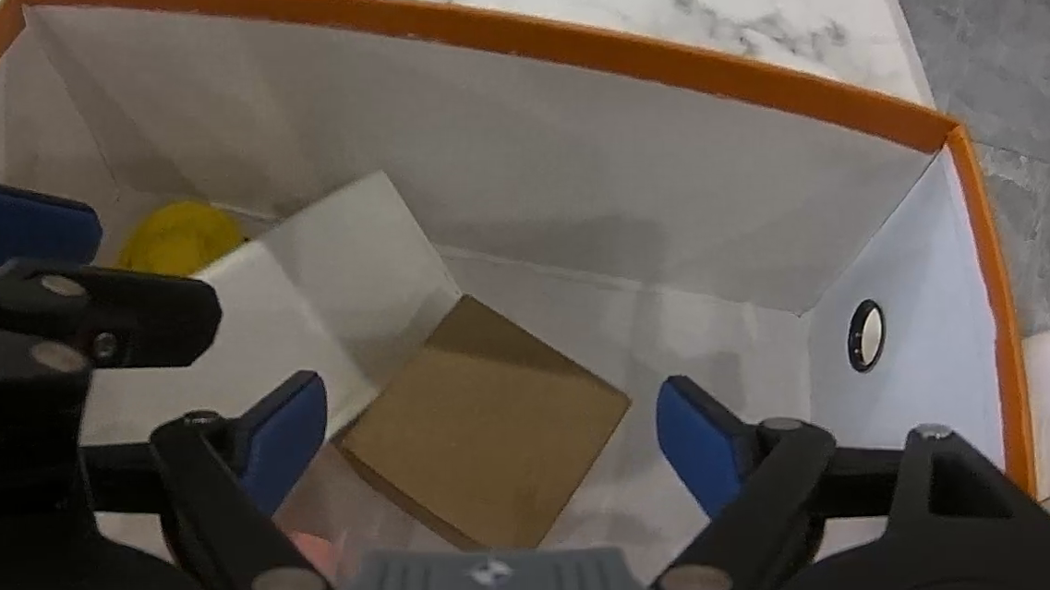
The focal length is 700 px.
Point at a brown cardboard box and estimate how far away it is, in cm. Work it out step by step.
Pixel: (487, 431)
Edges: (397, 373), (573, 492)
Apparent span = √((573 - 397)² + (492 - 373)²) = 212 px
Real span ≈ 5.7 cm
Depth = focal length · real span / apparent span = 700 · 5.7 / 212 = 18.8 cm
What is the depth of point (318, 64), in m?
0.188
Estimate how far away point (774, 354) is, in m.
0.240
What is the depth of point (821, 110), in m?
0.168
